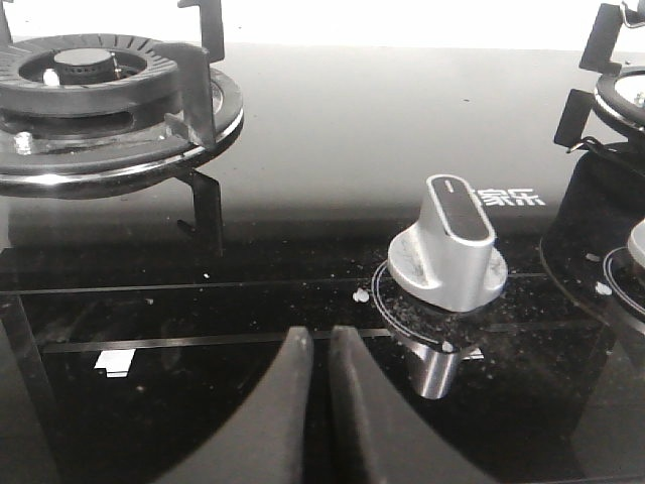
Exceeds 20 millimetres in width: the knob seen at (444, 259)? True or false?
True
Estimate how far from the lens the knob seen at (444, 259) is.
16 centimetres
